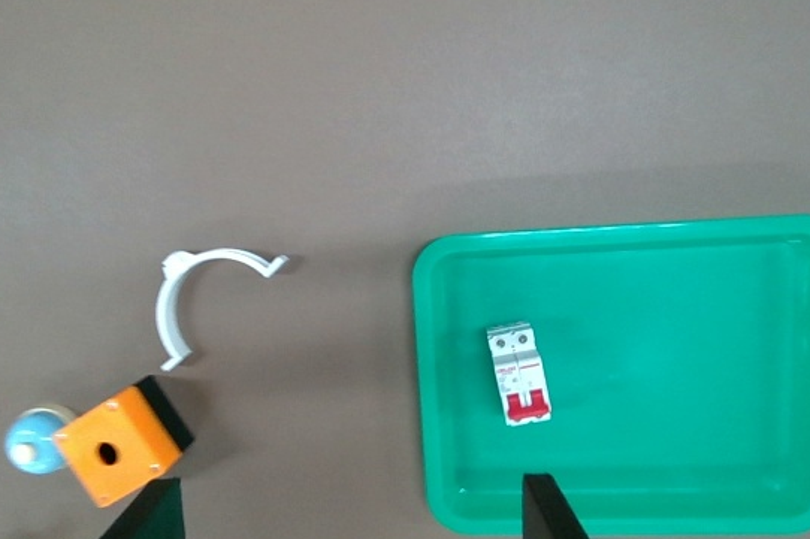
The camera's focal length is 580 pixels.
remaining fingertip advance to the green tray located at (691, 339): 31.3cm.
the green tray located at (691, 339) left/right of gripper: Right.
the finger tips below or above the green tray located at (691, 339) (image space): Below.
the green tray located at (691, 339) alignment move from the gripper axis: Right by 26.5cm, down by 3.1cm.
